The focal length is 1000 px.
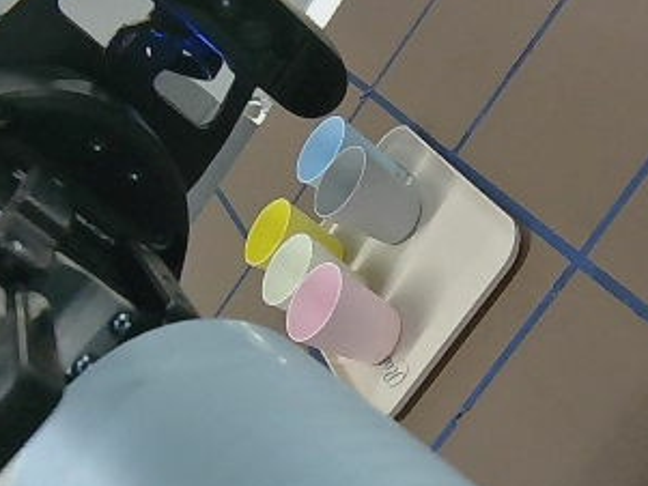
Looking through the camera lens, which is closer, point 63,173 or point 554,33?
point 63,173

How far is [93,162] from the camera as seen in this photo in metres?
0.25

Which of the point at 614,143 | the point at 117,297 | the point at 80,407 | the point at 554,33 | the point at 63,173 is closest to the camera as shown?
the point at 80,407

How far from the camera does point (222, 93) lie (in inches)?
11.50

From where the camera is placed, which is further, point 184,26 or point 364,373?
point 364,373

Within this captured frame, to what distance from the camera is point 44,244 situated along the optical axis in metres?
0.21

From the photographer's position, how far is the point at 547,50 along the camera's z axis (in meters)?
0.93

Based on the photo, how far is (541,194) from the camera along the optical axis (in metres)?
0.84

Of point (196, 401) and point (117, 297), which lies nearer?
point (196, 401)

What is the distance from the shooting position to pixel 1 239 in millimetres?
196

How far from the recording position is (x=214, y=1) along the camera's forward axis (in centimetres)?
26.2

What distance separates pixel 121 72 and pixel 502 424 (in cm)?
54.1

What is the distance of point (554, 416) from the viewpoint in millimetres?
713

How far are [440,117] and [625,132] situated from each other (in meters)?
0.27

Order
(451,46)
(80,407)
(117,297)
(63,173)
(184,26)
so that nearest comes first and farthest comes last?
1. (80,407)
2. (117,297)
3. (63,173)
4. (184,26)
5. (451,46)

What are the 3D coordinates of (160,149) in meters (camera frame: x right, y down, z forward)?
(-0.042, -0.024, 0.257)

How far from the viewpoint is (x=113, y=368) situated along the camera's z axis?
7.31 inches

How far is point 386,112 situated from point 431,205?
200mm

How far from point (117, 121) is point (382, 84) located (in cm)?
93.5

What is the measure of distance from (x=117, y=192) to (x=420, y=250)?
2.299 feet

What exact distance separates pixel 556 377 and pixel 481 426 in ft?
0.26

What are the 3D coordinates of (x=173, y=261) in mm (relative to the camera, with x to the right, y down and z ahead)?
(-40, 5, 264)

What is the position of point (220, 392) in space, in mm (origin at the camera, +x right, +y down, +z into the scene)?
(-18, 26, 175)
